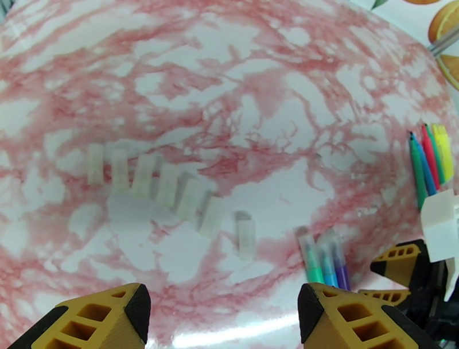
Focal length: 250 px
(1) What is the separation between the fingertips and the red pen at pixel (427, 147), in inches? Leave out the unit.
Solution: 16.8
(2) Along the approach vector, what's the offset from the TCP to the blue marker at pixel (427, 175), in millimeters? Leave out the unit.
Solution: 197
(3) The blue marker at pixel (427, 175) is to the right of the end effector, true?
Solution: Yes
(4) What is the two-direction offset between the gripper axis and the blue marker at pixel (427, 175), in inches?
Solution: 13.1 to the right; 1.8 down
